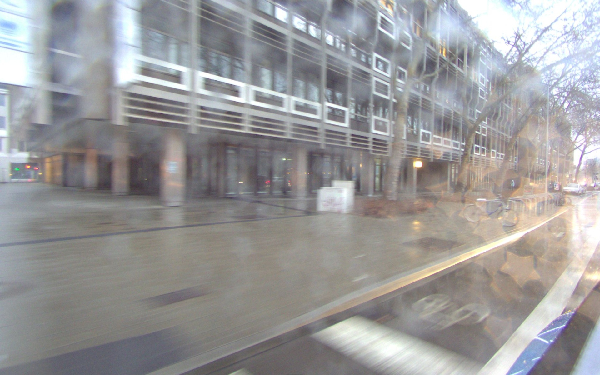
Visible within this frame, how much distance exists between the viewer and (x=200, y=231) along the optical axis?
305 inches

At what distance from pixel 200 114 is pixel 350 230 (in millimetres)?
8256

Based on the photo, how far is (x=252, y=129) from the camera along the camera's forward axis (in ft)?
49.2

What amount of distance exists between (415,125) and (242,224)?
2371 cm

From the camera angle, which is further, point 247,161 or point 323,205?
point 247,161

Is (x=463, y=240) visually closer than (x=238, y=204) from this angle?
Yes

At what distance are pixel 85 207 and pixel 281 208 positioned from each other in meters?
7.59

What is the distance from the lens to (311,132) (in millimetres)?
16400

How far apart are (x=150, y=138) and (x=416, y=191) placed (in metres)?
22.7

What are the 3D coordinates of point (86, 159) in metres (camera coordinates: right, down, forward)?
(-15.71, -1.78, 23.30)

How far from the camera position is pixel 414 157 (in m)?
29.0

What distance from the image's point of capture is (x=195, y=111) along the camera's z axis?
38.3 ft

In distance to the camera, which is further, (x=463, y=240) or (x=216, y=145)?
(x=216, y=145)

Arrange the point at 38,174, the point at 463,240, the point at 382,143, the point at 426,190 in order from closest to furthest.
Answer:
the point at 463,240, the point at 382,143, the point at 426,190, the point at 38,174

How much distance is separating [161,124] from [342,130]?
33.3 ft

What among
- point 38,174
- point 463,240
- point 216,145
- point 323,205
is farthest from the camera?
point 38,174

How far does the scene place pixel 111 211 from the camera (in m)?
10.8

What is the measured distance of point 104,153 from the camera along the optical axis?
26.2 m

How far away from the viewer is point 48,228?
749 centimetres

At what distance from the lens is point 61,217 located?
9308 mm

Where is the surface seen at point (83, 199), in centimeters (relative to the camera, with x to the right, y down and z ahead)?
(-1067, 73, 1555)

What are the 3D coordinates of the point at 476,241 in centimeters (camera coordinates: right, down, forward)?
(430, 132, 738)

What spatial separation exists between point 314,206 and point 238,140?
19.3ft
